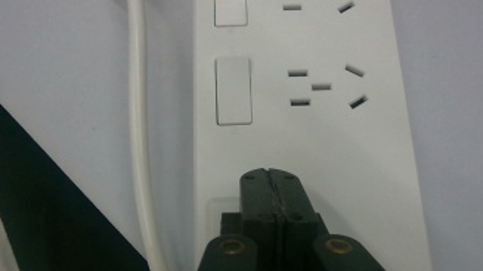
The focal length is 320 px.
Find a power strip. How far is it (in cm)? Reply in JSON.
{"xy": [310, 148], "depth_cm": 12.4}
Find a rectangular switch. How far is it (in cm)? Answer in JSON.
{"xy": [234, 92], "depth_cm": 12.9}
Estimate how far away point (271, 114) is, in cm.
12.7
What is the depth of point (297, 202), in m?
0.083
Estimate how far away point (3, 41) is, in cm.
16.3
